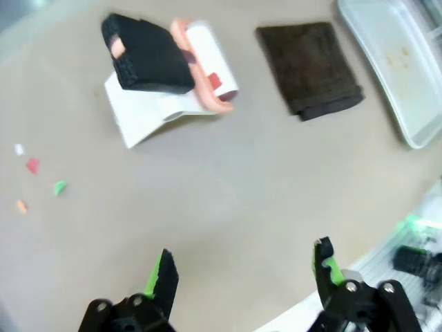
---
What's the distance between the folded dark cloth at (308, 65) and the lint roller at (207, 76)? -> ~7.5 inches
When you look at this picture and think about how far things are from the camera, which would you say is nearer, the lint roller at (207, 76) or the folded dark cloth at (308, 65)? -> The lint roller
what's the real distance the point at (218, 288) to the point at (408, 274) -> ~27.4 inches
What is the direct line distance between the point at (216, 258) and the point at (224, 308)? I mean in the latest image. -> ~3.3 inches
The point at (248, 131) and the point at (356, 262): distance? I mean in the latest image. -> ~12.2 inches
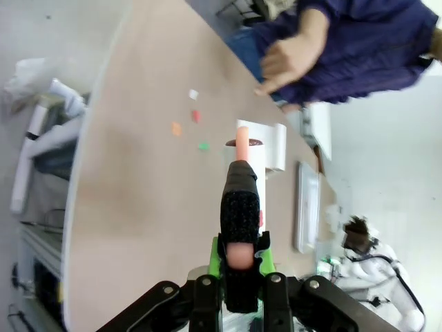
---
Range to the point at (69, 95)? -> ~16.2 inches
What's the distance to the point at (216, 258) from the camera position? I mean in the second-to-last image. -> ~13.2 inches
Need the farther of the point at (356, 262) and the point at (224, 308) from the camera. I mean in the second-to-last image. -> The point at (356, 262)
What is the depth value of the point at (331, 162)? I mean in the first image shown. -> ~15.0 inches
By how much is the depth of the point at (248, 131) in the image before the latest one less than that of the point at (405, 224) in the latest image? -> 98.3 inches
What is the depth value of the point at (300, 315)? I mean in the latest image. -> ~3.7 inches
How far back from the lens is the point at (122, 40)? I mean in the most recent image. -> ~11.9 inches
